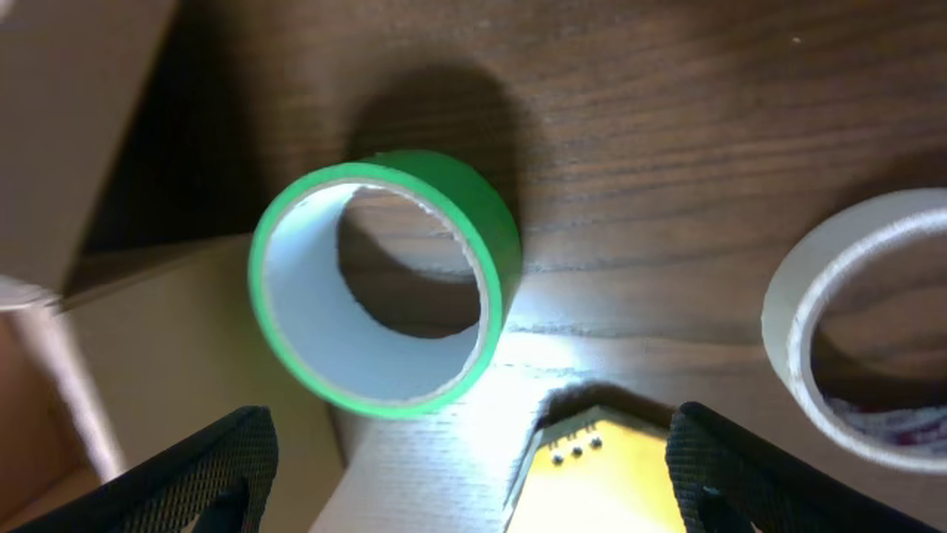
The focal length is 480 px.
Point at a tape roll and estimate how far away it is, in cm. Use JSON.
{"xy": [392, 375], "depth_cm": 18.5}
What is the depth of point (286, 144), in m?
0.203
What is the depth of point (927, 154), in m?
0.153
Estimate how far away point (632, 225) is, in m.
0.181
